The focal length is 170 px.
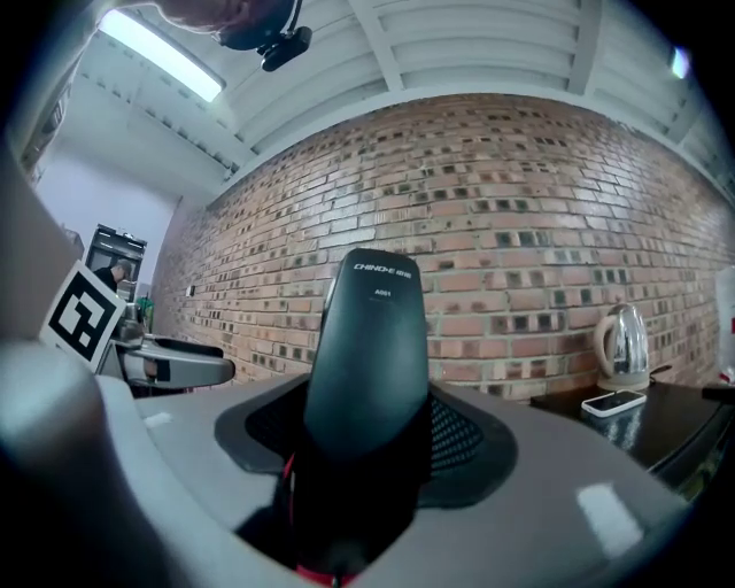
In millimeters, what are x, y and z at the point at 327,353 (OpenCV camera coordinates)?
(-20, 35, 84)

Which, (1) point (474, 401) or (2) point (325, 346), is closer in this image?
(1) point (474, 401)

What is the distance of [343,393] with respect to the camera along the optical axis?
3.00 inches

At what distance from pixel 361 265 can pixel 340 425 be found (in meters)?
0.087

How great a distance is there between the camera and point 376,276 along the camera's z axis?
0.335ft

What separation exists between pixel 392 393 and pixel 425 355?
0.028 meters

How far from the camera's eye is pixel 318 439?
0.214 feet

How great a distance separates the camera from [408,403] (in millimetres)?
77

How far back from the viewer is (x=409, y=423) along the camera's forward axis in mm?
73

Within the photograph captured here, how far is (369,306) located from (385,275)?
0.070 feet

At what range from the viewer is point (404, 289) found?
0.332 ft

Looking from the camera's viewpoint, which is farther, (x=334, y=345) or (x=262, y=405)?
(x=334, y=345)

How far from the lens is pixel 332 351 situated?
0.278 ft

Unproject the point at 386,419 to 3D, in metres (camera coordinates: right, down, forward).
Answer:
(0.010, 0.066, 0.072)

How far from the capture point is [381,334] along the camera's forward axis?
9.1 cm

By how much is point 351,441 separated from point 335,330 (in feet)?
0.187

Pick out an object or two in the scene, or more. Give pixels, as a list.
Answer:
- telephone (614, 403)
